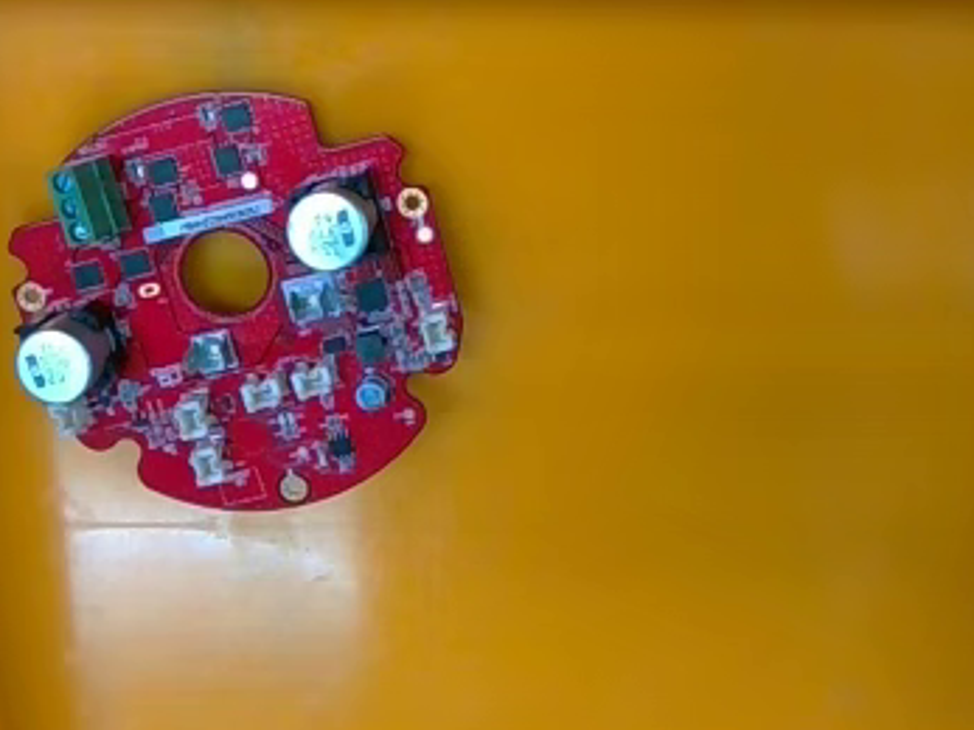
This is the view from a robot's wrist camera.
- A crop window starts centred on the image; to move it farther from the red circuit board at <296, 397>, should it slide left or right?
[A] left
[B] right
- [B]
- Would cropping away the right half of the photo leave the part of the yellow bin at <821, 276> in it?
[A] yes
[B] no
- [B]
